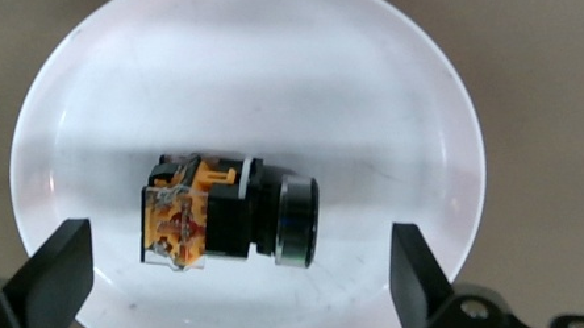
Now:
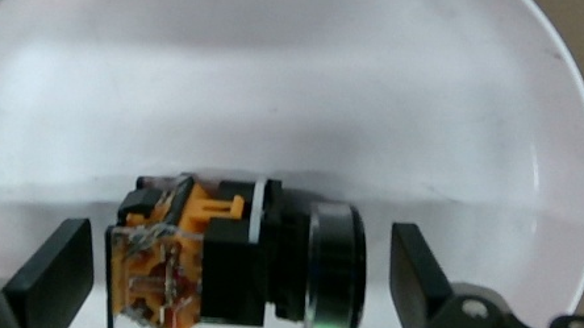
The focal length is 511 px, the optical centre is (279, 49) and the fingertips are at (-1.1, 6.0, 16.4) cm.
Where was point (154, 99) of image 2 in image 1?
[173, 99]
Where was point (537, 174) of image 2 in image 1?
[443, 153]
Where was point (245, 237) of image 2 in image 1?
[236, 195]
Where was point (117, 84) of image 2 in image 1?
[147, 89]
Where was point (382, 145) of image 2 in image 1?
[334, 134]
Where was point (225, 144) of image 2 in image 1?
[223, 131]
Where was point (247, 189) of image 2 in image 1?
[238, 164]
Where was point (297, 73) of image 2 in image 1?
[275, 83]
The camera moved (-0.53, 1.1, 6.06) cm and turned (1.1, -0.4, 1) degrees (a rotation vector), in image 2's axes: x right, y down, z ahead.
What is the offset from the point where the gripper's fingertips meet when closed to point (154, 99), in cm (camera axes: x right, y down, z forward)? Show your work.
Same point in image 1: (173, 99)
Lens distortion: small
Without the rotation = (173, 99) rotated by (-1.1, 0.4, -1) degrees = (177, 111)
Parallax in x = 177 - 154 = 23 px
Pixels from centre = 177 - 279 = -102 px
Depth = (focal length · move right - pixels from centre · move ahead) / parallax = (511 · (-0.53) - (-102) · 6.06) / 23 = (-270.83 - (-618.12)) / 23 = 347.29 / 23 = 15.1 cm
Right of the camera = (x - centre x) · depth / focal length = (154 - 279) · 15.1 / 511 = -3.7 cm
Down from the camera = (y - centre y) · depth / focal length = (99 - 49) · 15.1 / 511 = 1.5 cm
From the fingertips = (right, down, depth) - fingertips = (-3.7, 1.5, 15.1) - (-1.1, 6.0, 16.4) = (-2.6, -4.5, -1.3) cm
Is that point where the fingertips would close? no
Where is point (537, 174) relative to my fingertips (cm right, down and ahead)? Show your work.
Same point in image 1: (443, 153)
Lens distortion: small
Without the rotation = (443, 153) rotated by (-1.1, 0.4, -1) degrees = (450, 161)
Parallax in x = 450 - 537 = -87 px
Pixels from centre = 450 - 279 = 171 px
Depth = (focal length · move right - pixels from centre · move ahead) / parallax = (511 · (-0.53) - 171 · 6.06) / (-87) = (-270.83 - 1036.26) / (-87) = -1307.09 / (-87) = 15.0 cm
Right of the camera = (x - centre x) · depth / focal length = (537 - 279) · 15.0 / 511 = 7.6 cm
Down from the camera = (y - centre y) · depth / focal length = (174 - 49) · 15.0 / 511 = 3.7 cm
From the fingertips = (right, down, depth) - fingertips = (7.6, 3.7, 15.0) - (-1.1, 6.0, 16.4) = (8.7, -2.3, -1.4) cm
Is that point where the fingertips would close? no
